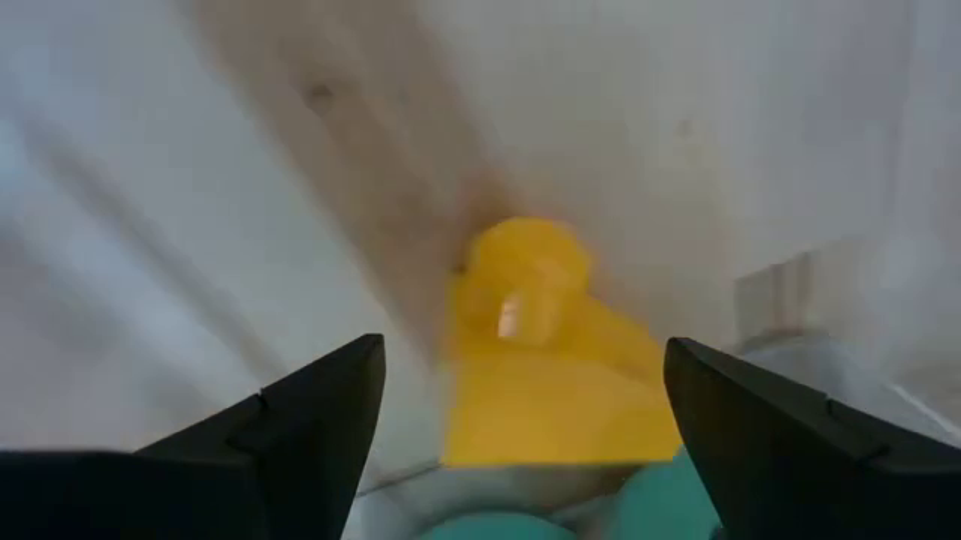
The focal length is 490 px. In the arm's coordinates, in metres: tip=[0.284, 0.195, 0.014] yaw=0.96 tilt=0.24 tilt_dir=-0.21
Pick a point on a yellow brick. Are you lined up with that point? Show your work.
Yellow brick: at (548, 360)
Where the gripper would land: (526, 354)
Offset right in the image ≈ 0.005 m
Offset up in the image ≈ -0.002 m
Image right, in the arm's axes = (cos(yaw), sin(yaw)) = (cos(0.96), sin(0.96)) = (0.574, 0.819)
Image up, in the arm's axes = (-sin(yaw), cos(yaw)) = (-0.819, 0.574)
Move = offset right * image right + offset up * image up = 0.005 * (0.574, 0.819) + (-0.002) * (-0.819, 0.574) = (0.005, 0.003) m
New position = tip + move = (0.284, 0.195) + (0.005, 0.003) = (0.289, 0.198) m
Length of the move = sqrt(0.005^2 + 0.003^2) = 0.006 m
Lined up (within 0.02 m)? 0.006 < 0.02, so yes
